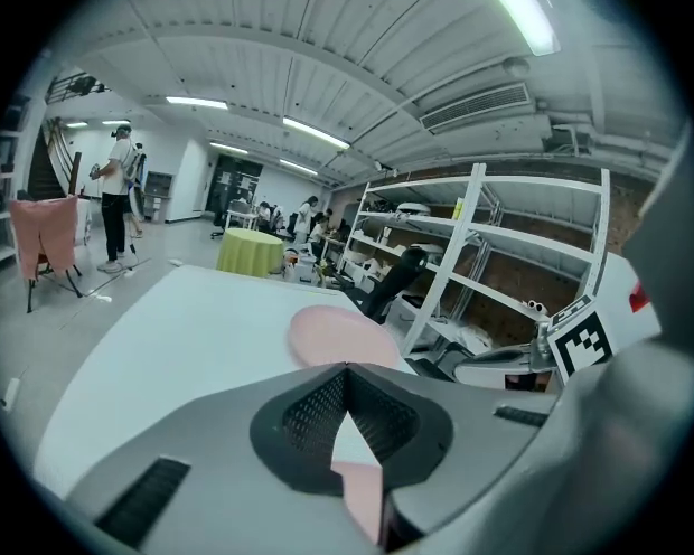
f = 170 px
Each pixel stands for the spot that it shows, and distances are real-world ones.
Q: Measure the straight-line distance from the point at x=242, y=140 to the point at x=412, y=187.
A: About 5.25 m, straight-line.
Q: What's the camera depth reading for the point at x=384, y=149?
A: Depth: 2.93 m.
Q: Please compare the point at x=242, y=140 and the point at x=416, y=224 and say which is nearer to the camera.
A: Pretty sure it's the point at x=416, y=224.
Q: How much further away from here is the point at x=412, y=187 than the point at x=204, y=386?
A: By about 1.71 m.
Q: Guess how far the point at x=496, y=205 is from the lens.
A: 1.33 m from the camera.
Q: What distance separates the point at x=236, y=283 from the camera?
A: Its depth is about 0.47 m.
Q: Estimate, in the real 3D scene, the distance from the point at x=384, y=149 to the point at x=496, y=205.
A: About 2.58 m, straight-line.
